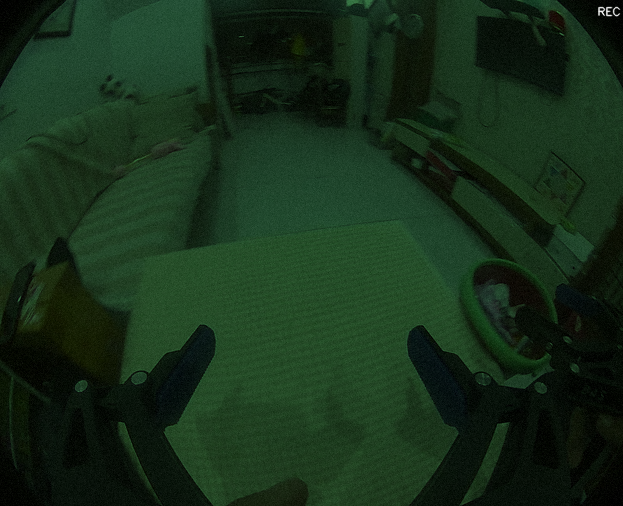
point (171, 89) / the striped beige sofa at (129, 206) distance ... 1336 mm
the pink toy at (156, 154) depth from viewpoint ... 1013 mm
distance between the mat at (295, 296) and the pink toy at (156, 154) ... 1246 mm
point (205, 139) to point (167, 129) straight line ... 274 mm
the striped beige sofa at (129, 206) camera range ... 665 mm
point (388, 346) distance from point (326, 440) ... 149 mm
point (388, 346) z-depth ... 296 mm
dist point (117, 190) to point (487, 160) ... 2068 mm
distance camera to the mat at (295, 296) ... 353 mm
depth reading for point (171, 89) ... 1237 mm
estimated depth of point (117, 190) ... 784 mm
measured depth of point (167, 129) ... 1100 mm
